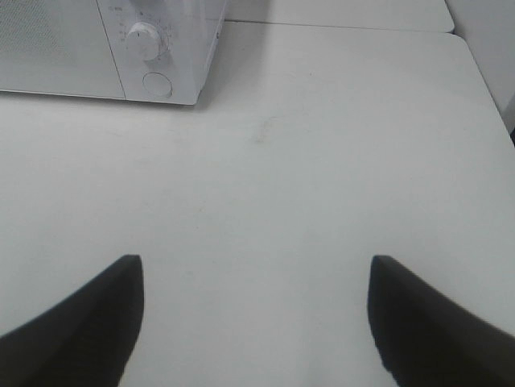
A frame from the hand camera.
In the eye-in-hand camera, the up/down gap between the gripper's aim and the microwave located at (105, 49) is 4.4cm up.
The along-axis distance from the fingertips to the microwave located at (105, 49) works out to 39.6cm.
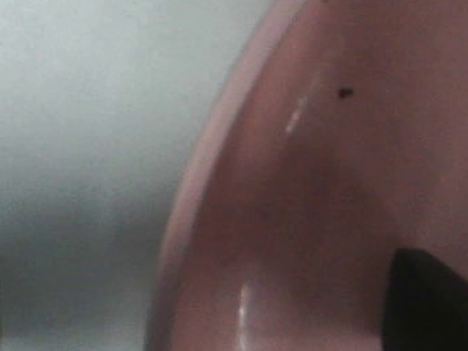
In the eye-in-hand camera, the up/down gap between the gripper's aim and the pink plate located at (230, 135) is 2.9cm up.
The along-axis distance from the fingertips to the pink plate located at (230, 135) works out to 0.6cm.
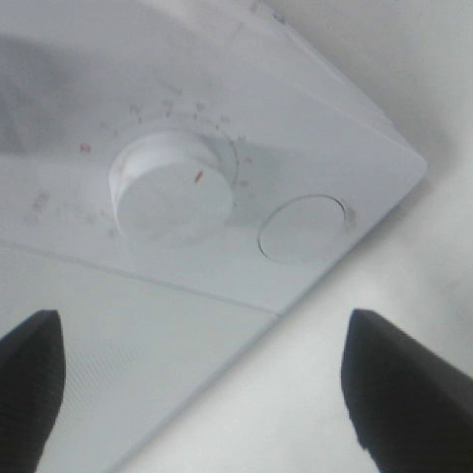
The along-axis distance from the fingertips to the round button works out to 7.5cm.
